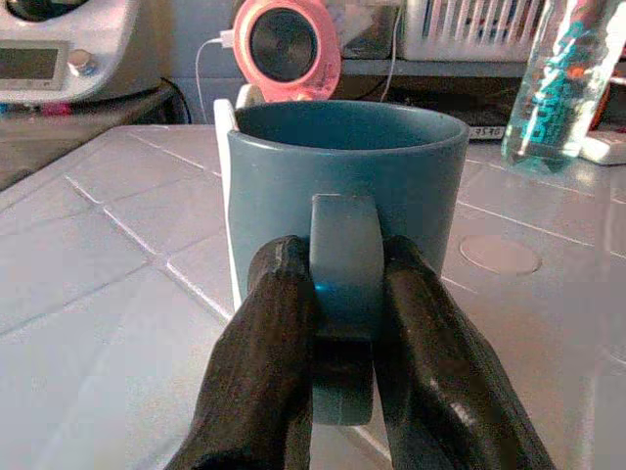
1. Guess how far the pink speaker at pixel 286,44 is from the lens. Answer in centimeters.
49.3
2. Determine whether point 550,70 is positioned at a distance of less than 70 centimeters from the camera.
yes
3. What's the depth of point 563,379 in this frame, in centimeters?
15.5
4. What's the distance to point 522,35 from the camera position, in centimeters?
52.8
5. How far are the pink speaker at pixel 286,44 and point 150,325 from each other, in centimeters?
42.0
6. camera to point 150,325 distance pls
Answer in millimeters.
178
